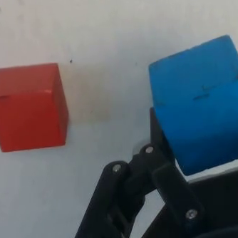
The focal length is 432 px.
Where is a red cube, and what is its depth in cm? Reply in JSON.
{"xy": [27, 106], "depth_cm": 31.5}
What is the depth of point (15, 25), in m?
0.327
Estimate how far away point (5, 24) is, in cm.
32.6
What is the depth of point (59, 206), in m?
0.440
